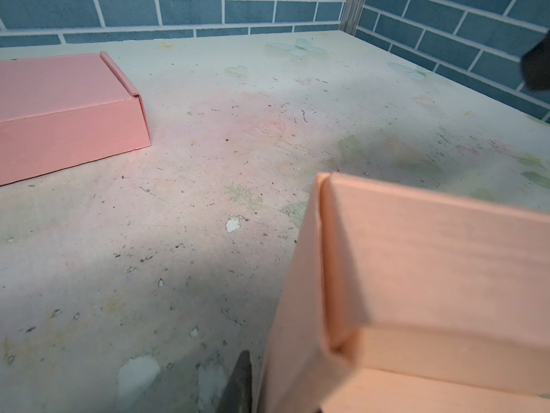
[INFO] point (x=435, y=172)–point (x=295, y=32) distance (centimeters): 47.2
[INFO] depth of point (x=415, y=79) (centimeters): 46.4
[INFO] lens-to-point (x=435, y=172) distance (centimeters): 26.3
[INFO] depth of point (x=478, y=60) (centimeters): 50.8
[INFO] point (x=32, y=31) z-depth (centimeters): 35.0
